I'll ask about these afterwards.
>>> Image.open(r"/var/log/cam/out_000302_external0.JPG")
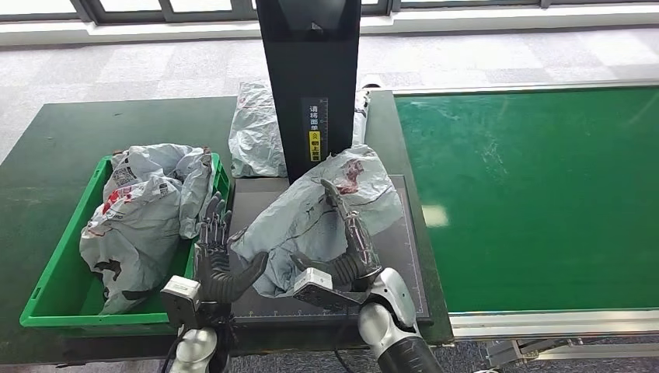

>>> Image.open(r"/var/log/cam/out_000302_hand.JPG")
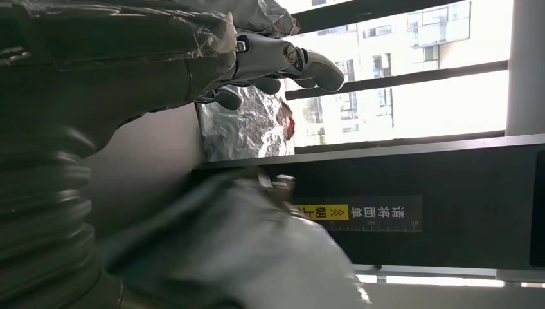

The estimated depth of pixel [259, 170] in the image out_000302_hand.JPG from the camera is 306 mm.
